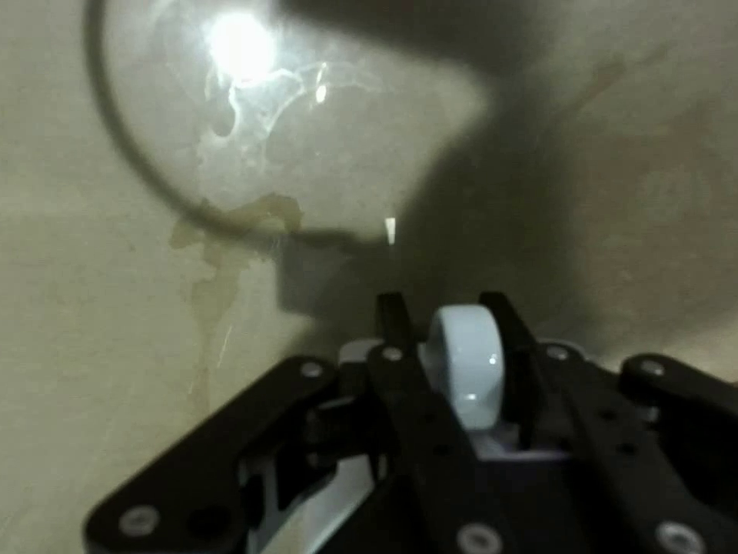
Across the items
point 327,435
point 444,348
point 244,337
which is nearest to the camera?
point 327,435

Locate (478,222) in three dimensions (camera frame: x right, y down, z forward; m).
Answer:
(0.035, -0.017, 0.183)

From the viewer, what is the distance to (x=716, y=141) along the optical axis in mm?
176

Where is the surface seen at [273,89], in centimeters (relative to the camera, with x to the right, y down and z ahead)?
(-2.8, -5.4, 16.2)

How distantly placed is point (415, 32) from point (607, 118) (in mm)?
63

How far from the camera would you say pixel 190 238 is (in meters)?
0.18

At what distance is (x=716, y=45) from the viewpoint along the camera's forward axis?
0.540 ft

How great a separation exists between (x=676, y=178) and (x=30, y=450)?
250 mm

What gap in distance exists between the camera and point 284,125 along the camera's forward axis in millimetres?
167

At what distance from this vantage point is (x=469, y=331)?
140 mm

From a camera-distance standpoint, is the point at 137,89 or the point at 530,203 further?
the point at 530,203

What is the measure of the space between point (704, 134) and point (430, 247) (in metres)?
0.09

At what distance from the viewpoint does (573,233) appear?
0.19 metres

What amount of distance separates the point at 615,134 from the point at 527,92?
31 millimetres

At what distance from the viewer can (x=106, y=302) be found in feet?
0.62

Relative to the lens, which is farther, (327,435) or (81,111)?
(81,111)

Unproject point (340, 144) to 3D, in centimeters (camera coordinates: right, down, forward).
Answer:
(-0.9, -4.0, 17.0)

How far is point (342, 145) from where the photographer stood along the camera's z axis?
171 mm

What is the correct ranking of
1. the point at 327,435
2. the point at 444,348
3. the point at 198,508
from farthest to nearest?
the point at 444,348 > the point at 327,435 > the point at 198,508

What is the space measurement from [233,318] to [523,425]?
10.3 centimetres

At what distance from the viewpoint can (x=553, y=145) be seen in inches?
6.85

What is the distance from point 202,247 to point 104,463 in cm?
10.4

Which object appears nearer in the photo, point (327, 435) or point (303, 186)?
point (327, 435)
